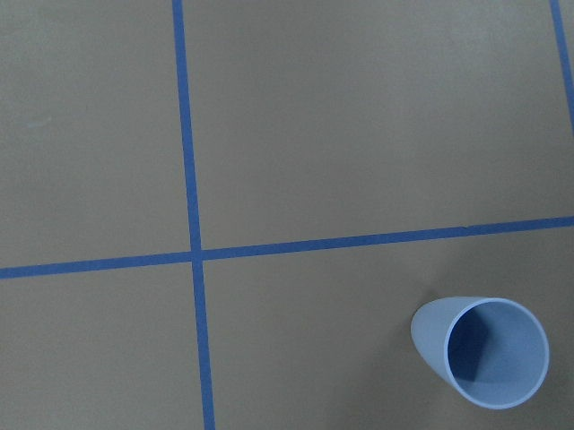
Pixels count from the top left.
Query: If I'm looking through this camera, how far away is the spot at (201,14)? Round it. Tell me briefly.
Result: In this image, the depth of the spot at (201,14) is roughly 42 centimetres.
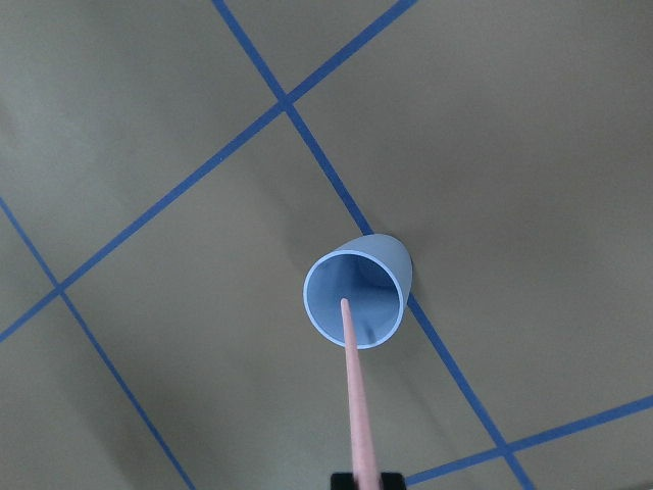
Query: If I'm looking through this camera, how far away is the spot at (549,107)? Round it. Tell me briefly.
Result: In this image, the depth of the spot at (549,107) is roughly 36 centimetres.
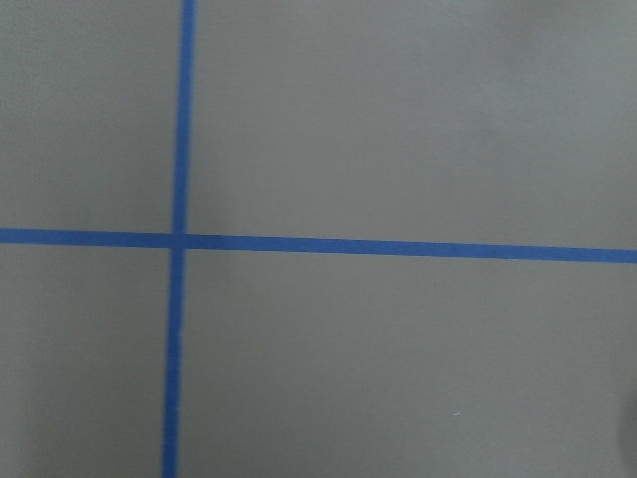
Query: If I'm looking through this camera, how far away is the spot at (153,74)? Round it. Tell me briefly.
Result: In this image, the depth of the spot at (153,74) is roughly 33 centimetres.
